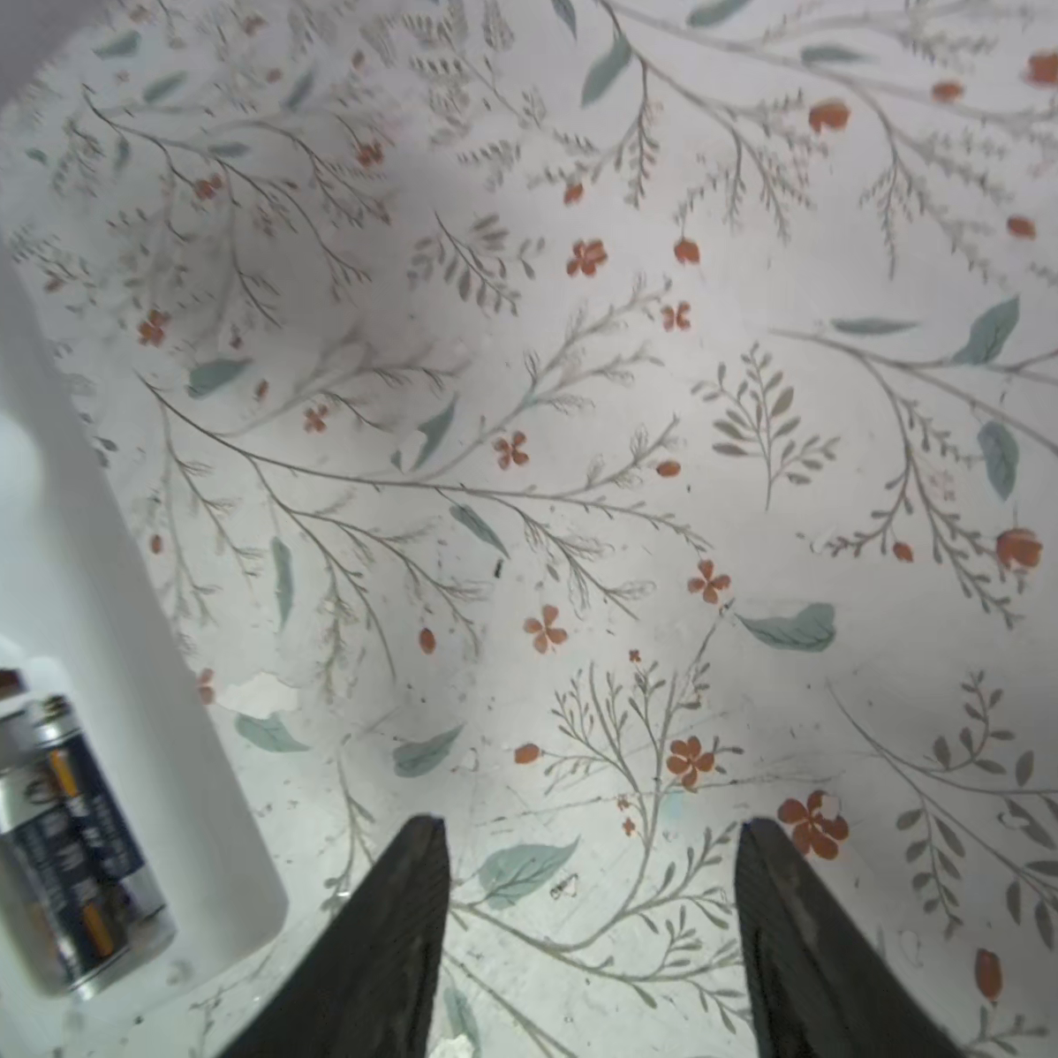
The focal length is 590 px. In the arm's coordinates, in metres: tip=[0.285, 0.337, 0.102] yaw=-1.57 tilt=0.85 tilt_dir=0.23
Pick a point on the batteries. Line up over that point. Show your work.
Batteries: pixel (57, 827)
Spot straight below the gripper: (658, 805)
Offset right in the image ≈ -0.101 m
Offset up in the image ≈ 0.001 m
Image right, in the arm's axes = (cos(yaw), sin(yaw)) = (cos(-1.57), sin(-1.57)) = (0.001, -1.000)
Image up, in the arm's axes = (-sin(yaw), cos(yaw)) = (1.000, 0.001)
Move = offset right × image right + offset up × image up = -0.101 × (0.001, -1.000) + 0.001 × (1.000, 0.001) = (0.001, 0.101) m
Target = tip + move = (0.285, 0.337) + (0.001, 0.101) = (0.286, 0.438) m
Length of the move = √(0.001² + 0.101²) = 0.101 m
Already lined up (within 0.02 m)? 0.101 ≥ 0.02, so no
